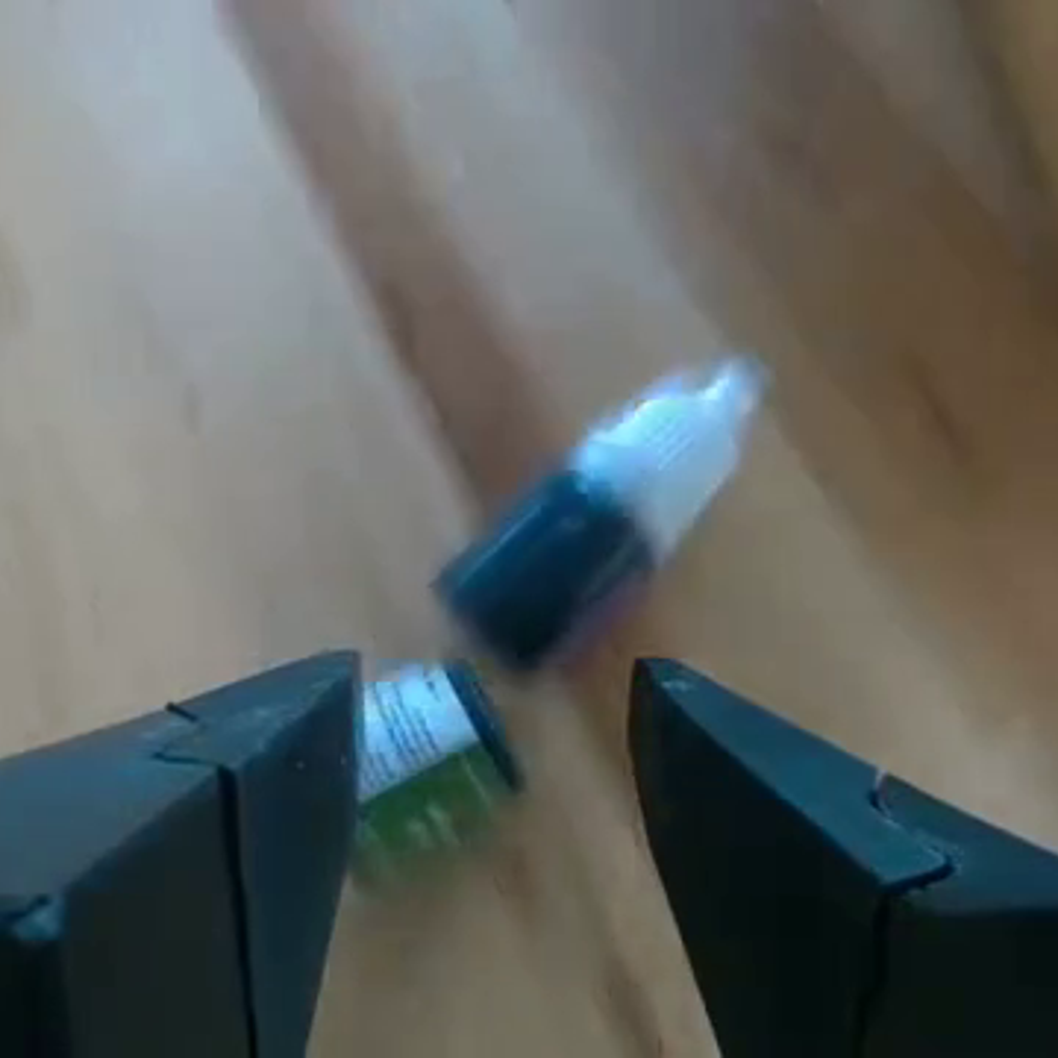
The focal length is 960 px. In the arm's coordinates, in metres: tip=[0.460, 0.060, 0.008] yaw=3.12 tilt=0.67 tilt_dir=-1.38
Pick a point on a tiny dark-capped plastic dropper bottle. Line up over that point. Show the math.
Tiny dark-capped plastic dropper bottle: at (565, 556)
Where the gripper would land: (511, 703)
Gap right in the picture ≈ 0.008 m
Gap up in the picture ≈ 0.016 m
Picture right, in the arm's axes = (cos(yaw), sin(yaw)) = (cos(3.12), sin(3.12)) = (-1.000, 0.022)
Picture up, in the arm's axes = (-sin(yaw), cos(yaw)) = (-0.022, -1.000)
Move = gap right * picture right + gap up * picture up = 0.008 * (-1.000, 0.022) + 0.016 * (-0.022, -1.000) = (-0.008, -0.016) m
Goal = tip + move = (0.460, 0.060) + (-0.008, -0.016) = (0.452, 0.044) m
Length of the move = sqrt((-0.008)^2 + (-0.016)^2) = 0.018 m
Already lined up (within 0.02 m)? 0.018 < 0.02, so yes
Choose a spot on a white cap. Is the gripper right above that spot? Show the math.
White cap: at (656, 454)
Where the gripper would land: (511, 703)
Gap right in the picture ≈ 0.019 m
Gap up in the picture ≈ 0.030 m
Picture right, in the arm's axes = (cos(yaw), sin(yaw)) = (cos(3.12), sin(3.12)) = (-1.000, 0.022)
Picture up, in the arm's axes = (-sin(yaw), cos(yaw)) = (-0.022, -1.000)
Move = gap right * picture right + gap up * picture up = 0.019 * (-1.000, 0.022) + 0.030 * (-0.022, -1.000) = (-0.020, -0.030) m
Goal = tip + move = (0.460, 0.060) + (-0.020, -0.030) = (0.440, 0.030) m
Length of the move = sqrt((-0.020)^2 + (-0.030)^2) = 0.036 m
Lined up (within 0.02 m)? 0.036 >= 0.02, so no
